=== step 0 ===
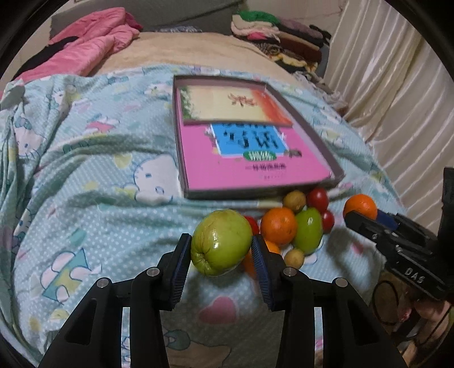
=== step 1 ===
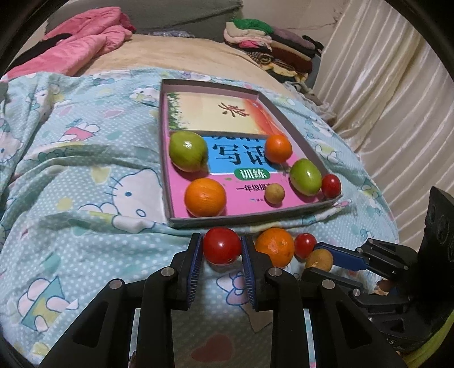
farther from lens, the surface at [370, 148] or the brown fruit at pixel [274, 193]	the surface at [370, 148]
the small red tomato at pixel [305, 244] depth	17.0cm
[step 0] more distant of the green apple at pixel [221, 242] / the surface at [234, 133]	the surface at [234, 133]
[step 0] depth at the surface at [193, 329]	11.4cm
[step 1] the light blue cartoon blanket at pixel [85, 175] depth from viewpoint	15.2cm
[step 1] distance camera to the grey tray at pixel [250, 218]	15.1cm
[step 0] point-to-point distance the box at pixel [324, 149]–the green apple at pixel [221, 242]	24.1cm
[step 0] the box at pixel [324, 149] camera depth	24.5cm
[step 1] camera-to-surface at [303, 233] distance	18.2cm
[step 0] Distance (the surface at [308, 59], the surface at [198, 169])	184.0cm
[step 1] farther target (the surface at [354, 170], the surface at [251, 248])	the surface at [354, 170]
